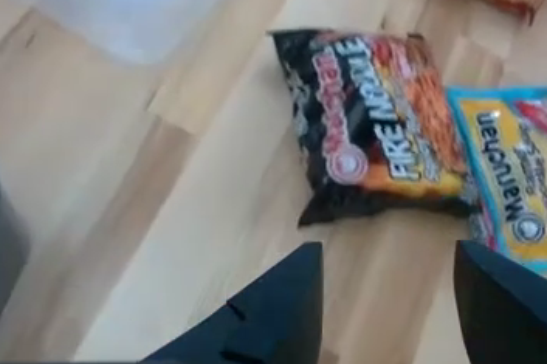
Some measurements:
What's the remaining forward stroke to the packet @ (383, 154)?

0.19 m

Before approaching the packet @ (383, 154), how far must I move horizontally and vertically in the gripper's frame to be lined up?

right by 0.01 m / down by 0.03 m

